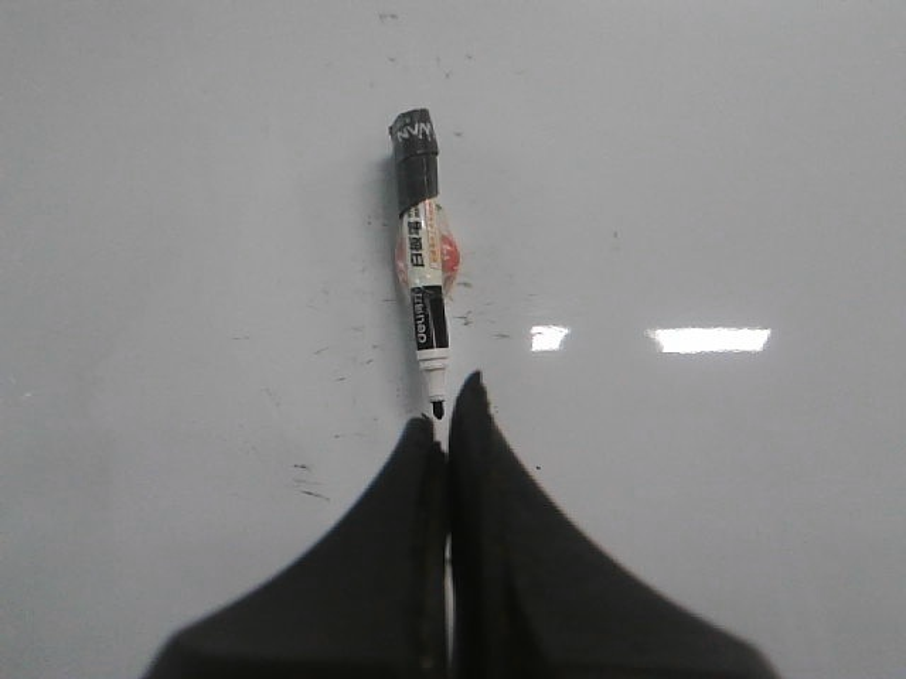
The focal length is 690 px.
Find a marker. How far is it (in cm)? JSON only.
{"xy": [414, 137], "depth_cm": 29.8}
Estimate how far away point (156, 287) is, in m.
0.353
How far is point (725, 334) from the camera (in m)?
0.329
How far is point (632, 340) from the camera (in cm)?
33.2
